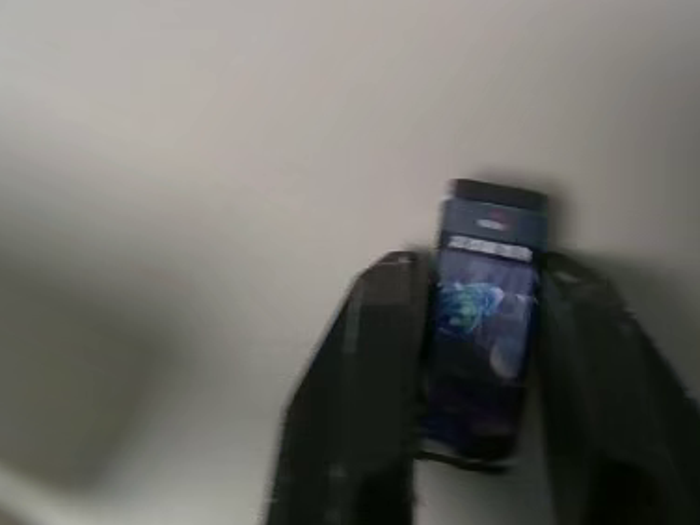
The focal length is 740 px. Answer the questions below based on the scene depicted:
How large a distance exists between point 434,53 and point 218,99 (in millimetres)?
39

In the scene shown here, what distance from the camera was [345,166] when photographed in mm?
125

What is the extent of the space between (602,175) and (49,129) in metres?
0.097

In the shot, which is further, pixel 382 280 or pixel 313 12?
pixel 313 12

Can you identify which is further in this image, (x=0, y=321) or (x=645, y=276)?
(x=0, y=321)

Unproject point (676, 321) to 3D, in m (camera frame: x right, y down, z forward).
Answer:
(0.052, 0.009, 0.113)

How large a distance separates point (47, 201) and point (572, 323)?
9.4 cm

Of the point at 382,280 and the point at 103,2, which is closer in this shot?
the point at 382,280

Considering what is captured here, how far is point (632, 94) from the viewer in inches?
4.50

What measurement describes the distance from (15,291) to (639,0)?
11.8 centimetres

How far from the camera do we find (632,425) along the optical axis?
0.080m

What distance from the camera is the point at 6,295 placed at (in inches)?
5.37

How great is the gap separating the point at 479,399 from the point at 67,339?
7.4 cm

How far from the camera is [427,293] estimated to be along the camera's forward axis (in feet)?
0.351

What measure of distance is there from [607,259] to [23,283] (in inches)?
3.99

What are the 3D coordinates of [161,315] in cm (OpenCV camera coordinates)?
(-3.2, 0.9, 13.1)

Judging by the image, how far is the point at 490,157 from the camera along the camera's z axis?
119 millimetres

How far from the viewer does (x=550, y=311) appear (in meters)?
0.100

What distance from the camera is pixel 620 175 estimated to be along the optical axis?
11.4cm

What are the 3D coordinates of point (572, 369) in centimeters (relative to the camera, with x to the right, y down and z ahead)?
(2.7, 1.3, 8.9)

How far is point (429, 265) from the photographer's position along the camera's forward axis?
12.0cm
